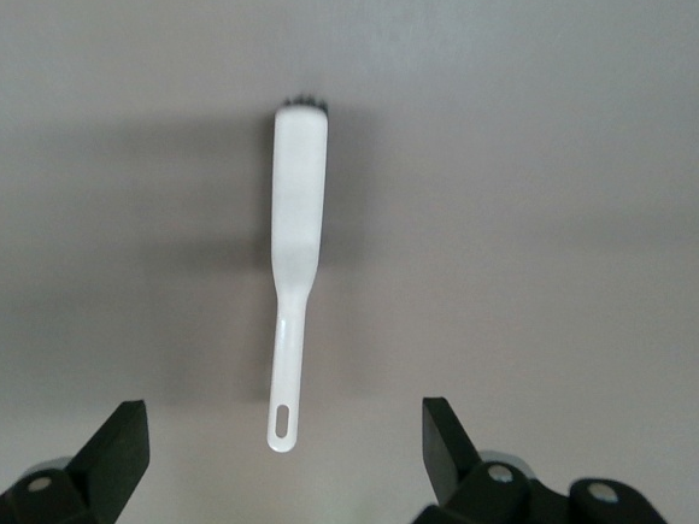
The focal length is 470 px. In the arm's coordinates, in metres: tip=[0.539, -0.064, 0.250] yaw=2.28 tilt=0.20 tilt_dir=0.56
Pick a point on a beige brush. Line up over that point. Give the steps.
Beige brush: at (295, 211)
Spot straight below the gripper: (307, 227)
Error right in the picture ≈ -0.008 m
Error up in the picture ≈ 0.014 m
Picture right, in the arm's axes = (cos(yaw), sin(yaw)) = (cos(2.28), sin(2.28)) = (-0.651, 0.759)
Picture up, in the arm's axes = (-sin(yaw), cos(yaw)) = (-0.759, -0.651)
Move = error right × picture right + error up × picture up = -0.008 × (-0.651, 0.759) + 0.014 × (-0.759, -0.651) = (-0.005, -0.015) m
Goal = tip + move = (0.539, -0.064) + (-0.005, -0.015) = (0.534, -0.079) m
Length of the move = √((-0.005)² + (-0.015)²) = 0.016 m
Already lined up (within 0.02 m)? 0.016 < 0.02, so yes
